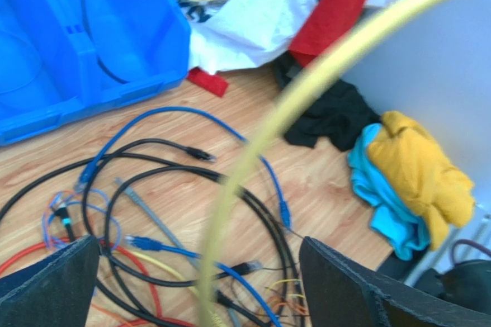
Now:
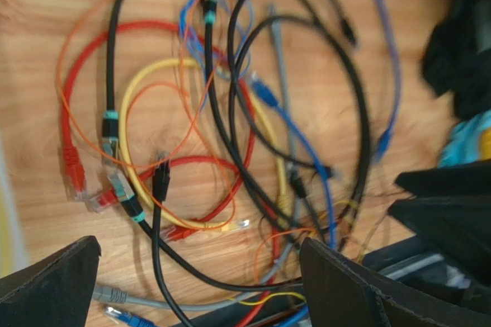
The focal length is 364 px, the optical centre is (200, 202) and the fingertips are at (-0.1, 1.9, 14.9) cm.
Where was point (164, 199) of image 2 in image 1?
out of view
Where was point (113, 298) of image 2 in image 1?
out of view
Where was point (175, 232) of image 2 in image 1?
out of view
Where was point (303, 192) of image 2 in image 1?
[230, 302]
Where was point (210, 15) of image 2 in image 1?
[65, 219]
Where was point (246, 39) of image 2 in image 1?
[106, 215]
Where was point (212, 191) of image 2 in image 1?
out of view
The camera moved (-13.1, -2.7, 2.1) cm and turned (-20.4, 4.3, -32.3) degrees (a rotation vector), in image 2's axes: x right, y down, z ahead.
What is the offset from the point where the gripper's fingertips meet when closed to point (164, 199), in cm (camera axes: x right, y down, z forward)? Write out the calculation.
Same point in image 1: out of view, so can't triangulate
Estimated depth ~ 30.5 cm
Right of the camera = (x - centre x) * depth / focal length = (164 - 200) * 30.5 / 364 = -3.0 cm
Down from the camera = (y - centre y) * depth / focal length = (199 - 202) * 30.5 / 364 = -0.3 cm
Offset = (right, down, depth) - fingertips = (-3.0, -0.3, 30.5) - (-0.1, 1.9, 14.9) = (-2.9, -2.2, 15.6) cm
Between the fingers? no
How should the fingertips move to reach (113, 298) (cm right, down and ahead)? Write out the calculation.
Same point in image 1: out of view, so can't triangulate
Estimated depth ~ 29.6 cm
Right of the camera = (x - centre x) * depth / focal length = (113 - 200) * 29.6 / 364 = -7.1 cm
Down from the camera = (y - centre y) * depth / focal length = (298 - 202) * 29.6 / 364 = 7.8 cm
Offset = (right, down, depth) - fingertips = (-7.1, 7.8, 29.6) - (-0.1, 1.9, 14.9) = (-7.0, 5.9, 14.7) cm
Between the fingers? no
